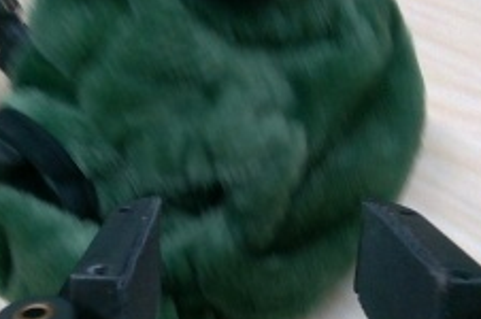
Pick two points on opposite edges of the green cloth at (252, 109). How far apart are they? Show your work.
Physical span ≈ 12.2 cm
Edge pixels: (93, 180), (409, 41)
Span in the image = √((409 − 93)² + (180 − 41)²) = 345 px
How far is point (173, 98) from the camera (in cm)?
14.6
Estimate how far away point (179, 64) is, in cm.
14.3
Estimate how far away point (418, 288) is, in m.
0.08
